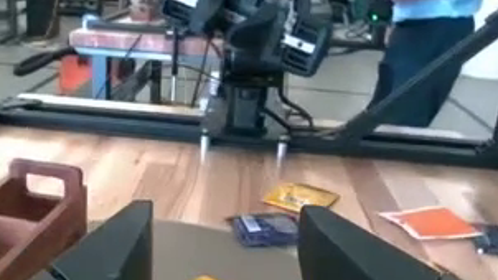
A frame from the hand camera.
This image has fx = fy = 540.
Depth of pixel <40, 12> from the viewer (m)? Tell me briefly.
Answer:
The distance between the lens and pixel <40, 12> is 4.519 m.
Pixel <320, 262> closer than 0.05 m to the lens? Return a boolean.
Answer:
False
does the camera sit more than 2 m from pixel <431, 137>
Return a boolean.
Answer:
False
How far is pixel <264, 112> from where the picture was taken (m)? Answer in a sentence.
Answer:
From the viewpoint of this photo, pixel <264, 112> is 0.794 m away.
